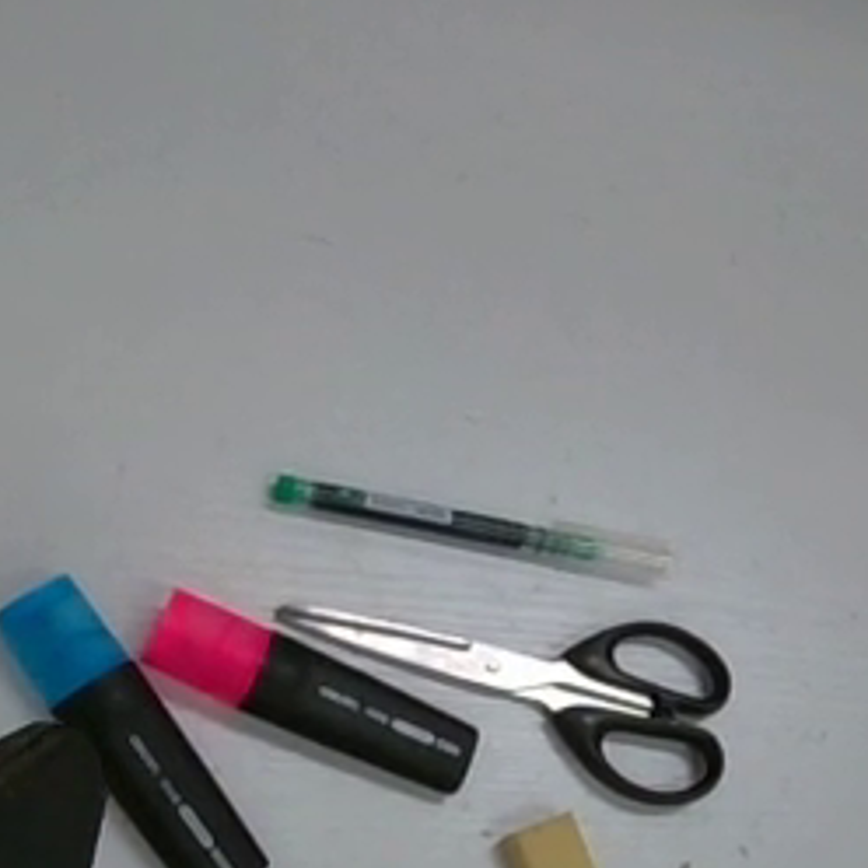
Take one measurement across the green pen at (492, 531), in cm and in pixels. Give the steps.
Real size: about 14.3 cm
Edge pixels: (270, 487), (668, 566)
Size in the image = sqrt((668 - 270)^2 + (566 - 487)^2) = 406 px
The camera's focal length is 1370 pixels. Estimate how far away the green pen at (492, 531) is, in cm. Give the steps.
Depth = focal length * real size / size in the image = 1370 * 14.3 / 406 = 48.3 cm
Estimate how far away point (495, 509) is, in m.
0.475
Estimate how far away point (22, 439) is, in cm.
41.7
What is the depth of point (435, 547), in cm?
46.1
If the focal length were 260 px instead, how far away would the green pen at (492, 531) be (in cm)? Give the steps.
Depth = focal length * real size / size in the image = 260 * 14.3 / 406 = 9.2 cm
